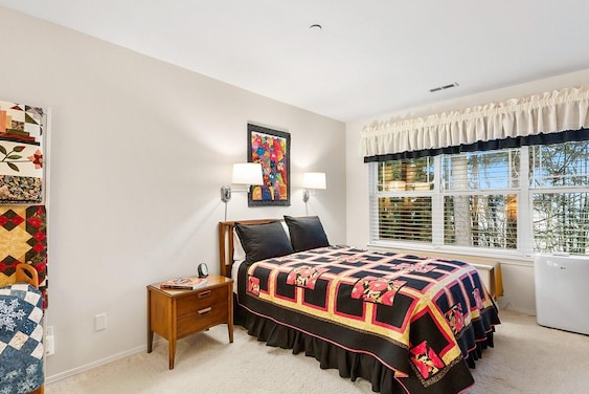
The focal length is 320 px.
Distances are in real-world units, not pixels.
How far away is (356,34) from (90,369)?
3.16 m

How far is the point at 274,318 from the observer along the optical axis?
2664 mm

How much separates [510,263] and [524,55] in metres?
2.12

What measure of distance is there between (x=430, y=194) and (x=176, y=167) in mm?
3182

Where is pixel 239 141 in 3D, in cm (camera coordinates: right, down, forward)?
(-60, -60, 351)

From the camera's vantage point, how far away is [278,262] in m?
2.93

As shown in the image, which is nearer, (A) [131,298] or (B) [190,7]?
(B) [190,7]

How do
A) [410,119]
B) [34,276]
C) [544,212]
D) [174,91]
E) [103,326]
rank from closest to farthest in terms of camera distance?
[34,276], [103,326], [174,91], [544,212], [410,119]

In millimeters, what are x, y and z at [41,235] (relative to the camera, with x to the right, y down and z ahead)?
(-1646, 249, 2083)

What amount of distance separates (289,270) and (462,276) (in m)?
1.35

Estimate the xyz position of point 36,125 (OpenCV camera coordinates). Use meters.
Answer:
(-1.66, -0.46, 2.07)

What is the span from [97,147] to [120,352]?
1.60m

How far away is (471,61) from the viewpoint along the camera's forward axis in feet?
9.60

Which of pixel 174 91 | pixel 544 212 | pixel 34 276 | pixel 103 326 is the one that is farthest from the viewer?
pixel 544 212

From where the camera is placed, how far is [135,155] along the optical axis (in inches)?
104

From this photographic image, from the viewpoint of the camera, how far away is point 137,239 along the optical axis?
8.63 ft

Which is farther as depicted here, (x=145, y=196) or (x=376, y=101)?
(x=376, y=101)

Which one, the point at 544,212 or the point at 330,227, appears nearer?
the point at 544,212

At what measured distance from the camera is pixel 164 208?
2823mm

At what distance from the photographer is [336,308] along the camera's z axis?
229 centimetres

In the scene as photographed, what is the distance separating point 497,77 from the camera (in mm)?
3288

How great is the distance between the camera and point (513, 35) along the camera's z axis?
2480 mm

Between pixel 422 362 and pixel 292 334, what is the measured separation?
3.57 feet
